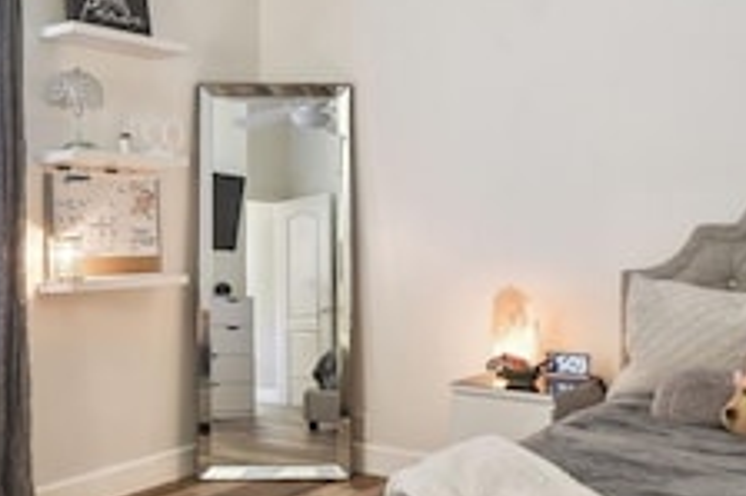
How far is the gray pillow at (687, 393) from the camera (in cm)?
267.2
